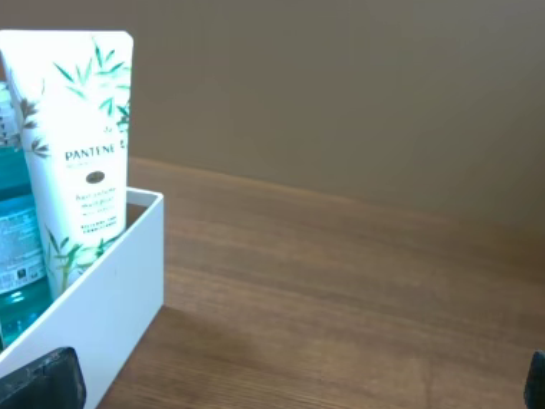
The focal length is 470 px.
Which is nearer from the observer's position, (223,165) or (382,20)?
(382,20)

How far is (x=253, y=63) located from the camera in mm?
582

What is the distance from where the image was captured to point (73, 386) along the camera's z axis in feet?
0.31

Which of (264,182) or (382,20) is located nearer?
(382,20)

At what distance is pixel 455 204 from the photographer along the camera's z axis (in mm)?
603

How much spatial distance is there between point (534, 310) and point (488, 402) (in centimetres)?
15.0

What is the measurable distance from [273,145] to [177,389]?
370mm

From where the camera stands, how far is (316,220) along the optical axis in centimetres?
56.0

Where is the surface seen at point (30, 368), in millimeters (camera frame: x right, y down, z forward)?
(-41, 28, 84)

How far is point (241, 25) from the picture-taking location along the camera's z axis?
1.853 feet

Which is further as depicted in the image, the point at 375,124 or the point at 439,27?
the point at 375,124

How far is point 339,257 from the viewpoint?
0.49 m

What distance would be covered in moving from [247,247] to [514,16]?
0.39 m

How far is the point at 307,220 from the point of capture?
55.7 cm

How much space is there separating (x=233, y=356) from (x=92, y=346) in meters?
0.11

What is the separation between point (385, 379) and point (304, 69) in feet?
1.24

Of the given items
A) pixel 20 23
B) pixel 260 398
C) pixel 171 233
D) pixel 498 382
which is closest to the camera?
pixel 260 398

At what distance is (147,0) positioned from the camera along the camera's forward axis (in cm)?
57.8

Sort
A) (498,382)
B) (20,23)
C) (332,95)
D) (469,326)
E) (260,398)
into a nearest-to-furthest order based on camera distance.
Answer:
(260,398) → (498,382) → (469,326) → (332,95) → (20,23)

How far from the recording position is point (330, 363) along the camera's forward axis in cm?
35.3

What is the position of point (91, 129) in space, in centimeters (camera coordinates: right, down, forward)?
(-10.9, -4.5, 29.3)

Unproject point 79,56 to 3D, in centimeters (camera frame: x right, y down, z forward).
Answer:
(-11.0, -8.5, 27.9)

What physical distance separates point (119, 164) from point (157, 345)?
0.452 ft
